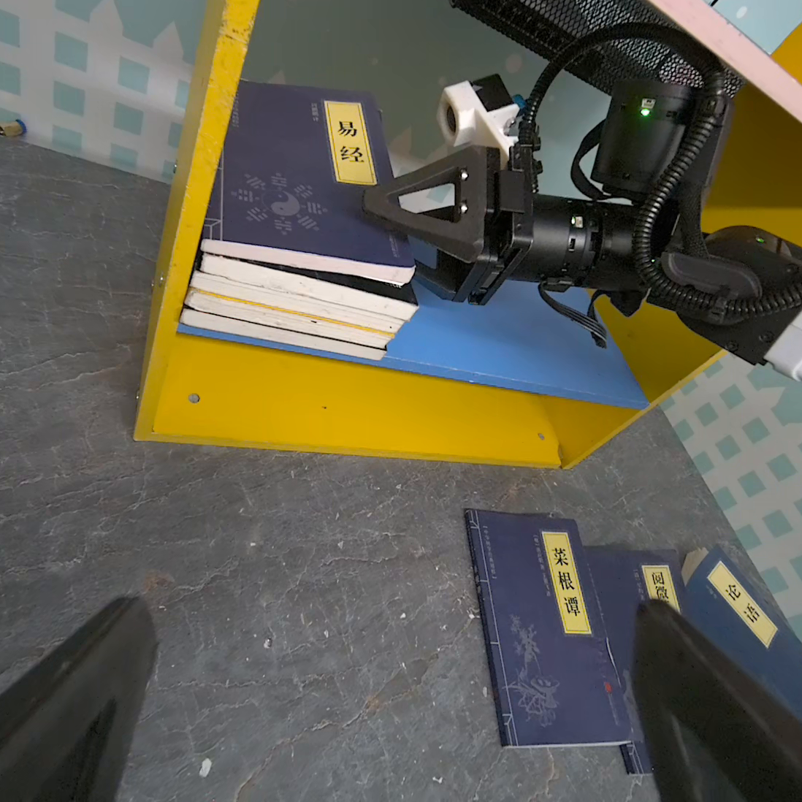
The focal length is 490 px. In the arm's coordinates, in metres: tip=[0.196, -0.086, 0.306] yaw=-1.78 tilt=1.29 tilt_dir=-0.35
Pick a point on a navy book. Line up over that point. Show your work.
Navy book: pixel (556, 684)
Spot straight below the gripper: (150, 798)
Error right in the picture: about 0.316 m
Error up in the picture: about 0.080 m
Picture right, in the arm's axes = (cos(yaw), sin(yaw)) = (cos(-1.78), sin(-1.78)) = (-0.208, -0.978)
Picture up, in the arm's axes = (-sin(yaw), cos(yaw)) = (0.978, -0.208)
Move = error right * picture right + error up * picture up = 0.316 * (-0.208, -0.978) + 0.080 * (0.978, -0.208) = (0.013, -0.326) m
New position = tip + move = (0.196, -0.086) + (0.013, -0.326) = (0.209, -0.412) m
Length of the move = sqrt(0.013^2 + (-0.326)^2) = 0.326 m
Lined up to begin with (within 0.02 m)? 0.326 >= 0.02, so no
